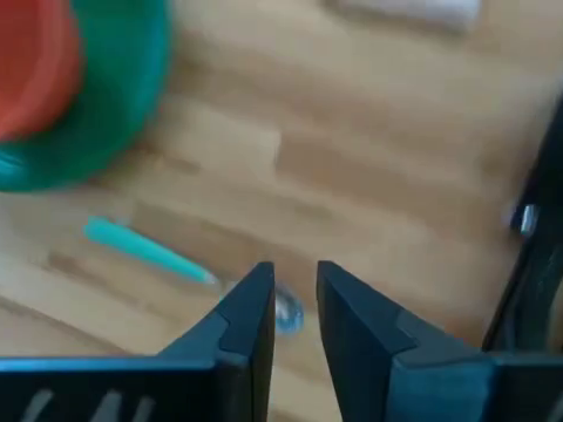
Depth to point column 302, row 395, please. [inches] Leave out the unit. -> 12.5
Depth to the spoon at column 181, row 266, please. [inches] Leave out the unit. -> 12.4
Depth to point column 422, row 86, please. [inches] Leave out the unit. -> 11.7
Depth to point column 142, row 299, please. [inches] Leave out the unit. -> 12.7
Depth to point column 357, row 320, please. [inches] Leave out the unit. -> 2.9
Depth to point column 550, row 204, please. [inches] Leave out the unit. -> 10.8
